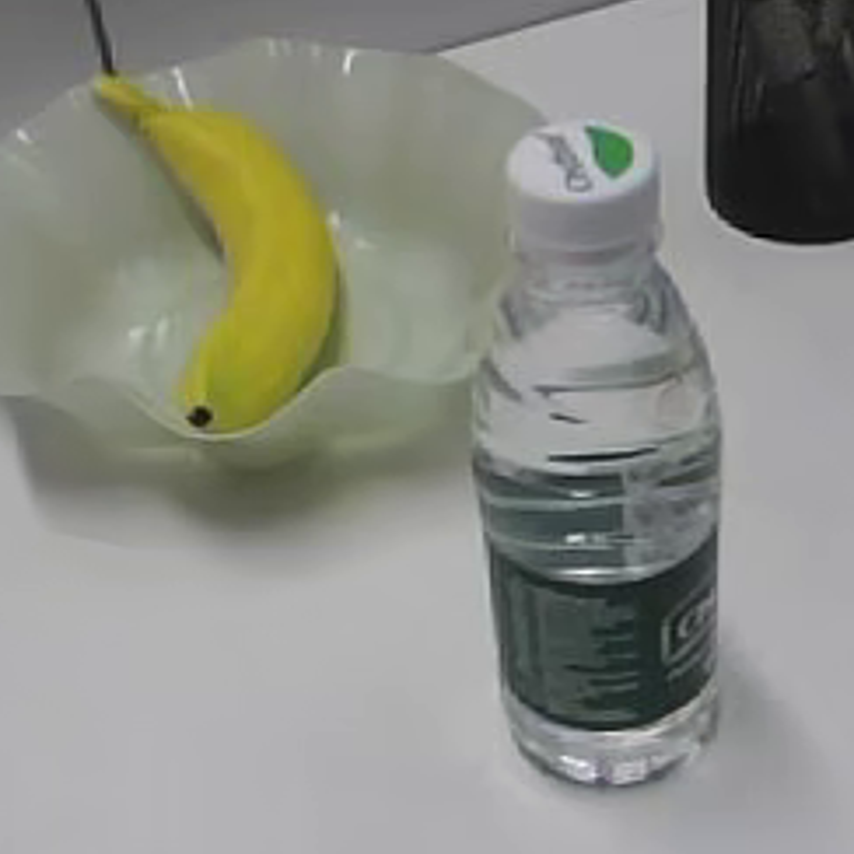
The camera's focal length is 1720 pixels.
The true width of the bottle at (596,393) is 5.6 centimetres.
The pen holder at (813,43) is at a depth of 57.1 centimetres.
